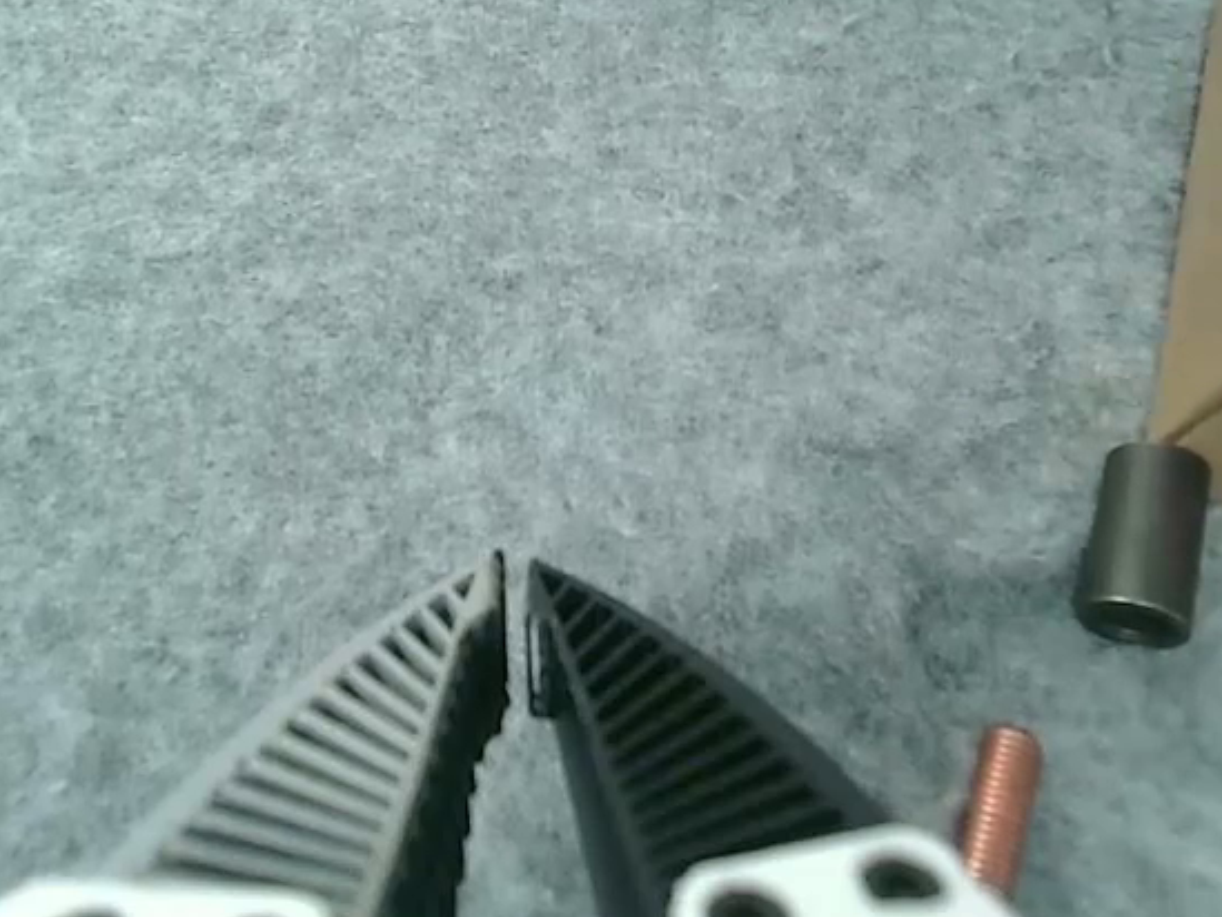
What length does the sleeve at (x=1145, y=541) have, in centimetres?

About 3.6 cm, I think.

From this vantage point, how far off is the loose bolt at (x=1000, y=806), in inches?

6.4 in or so.

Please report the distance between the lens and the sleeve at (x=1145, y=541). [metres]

Around 0.177 m.

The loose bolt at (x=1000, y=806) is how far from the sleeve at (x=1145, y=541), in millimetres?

Roughly 54 mm in a straight line.

